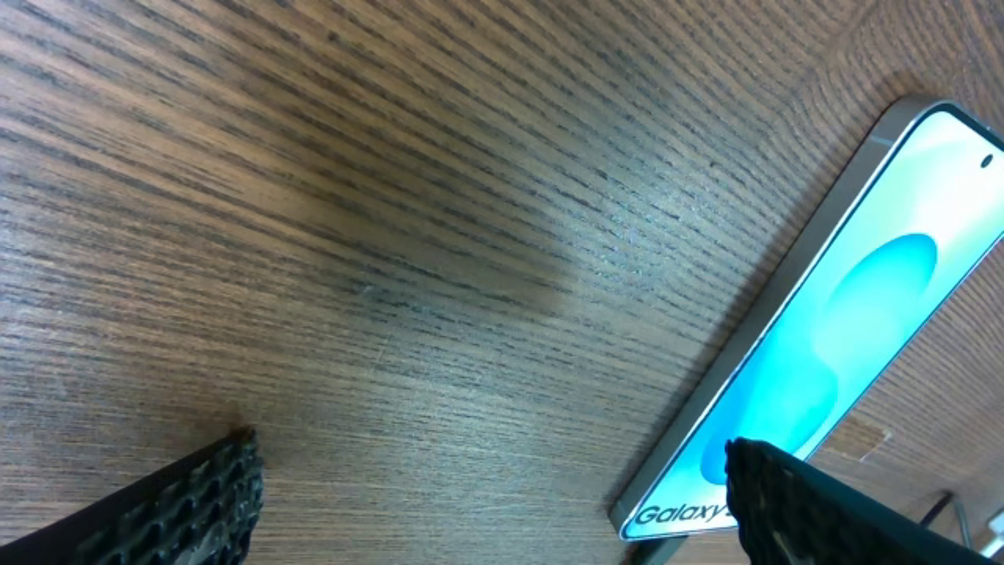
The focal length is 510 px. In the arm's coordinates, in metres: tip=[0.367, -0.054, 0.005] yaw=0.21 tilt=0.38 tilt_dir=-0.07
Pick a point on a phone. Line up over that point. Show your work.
Phone: at (904, 228)
Where the gripper would land: (466, 395)
Gap right in the image ≈ 0.113 m
Gap up in the image ≈ 0.025 m
Image right, in the arm's axes = (cos(yaw), sin(yaw)) = (cos(0.21), sin(0.21)) = (0.978, 0.208)
Image up, in the arm's axes = (-sin(yaw), cos(yaw)) = (-0.208, 0.978)
Move = gap right × image right + gap up × image up = 0.113 × (0.978, 0.208) + 0.025 × (-0.208, 0.978) = (0.105, 0.048) m
New position = tip + move = (0.367, -0.054) + (0.105, 0.048) = (0.472, -0.006) m
Distance to move = √(0.105² + 0.048²) = 0.115 m
Lined up before the move (within 0.02 m)? 0.115 ≥ 0.02, so no
